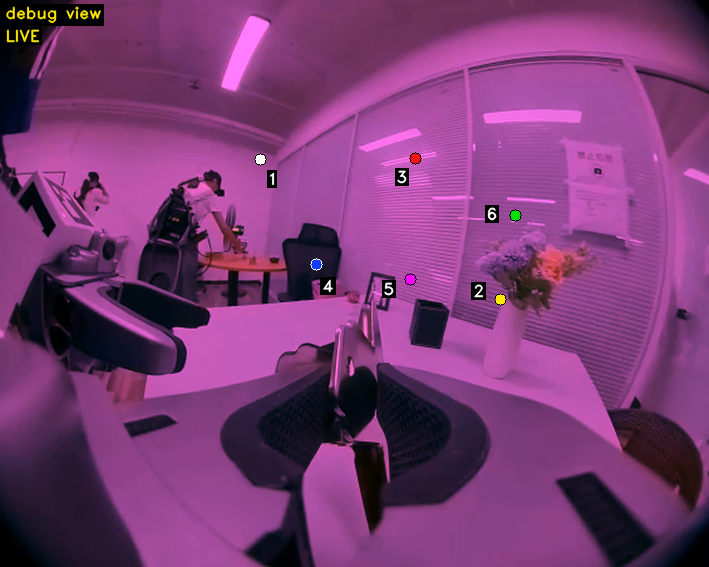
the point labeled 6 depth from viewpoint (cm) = 74.1
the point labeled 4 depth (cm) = 154.3
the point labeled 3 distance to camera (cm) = 111.8
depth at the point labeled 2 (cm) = 82.3
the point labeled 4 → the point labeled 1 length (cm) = 293.0
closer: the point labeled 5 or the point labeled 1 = point labeled 5
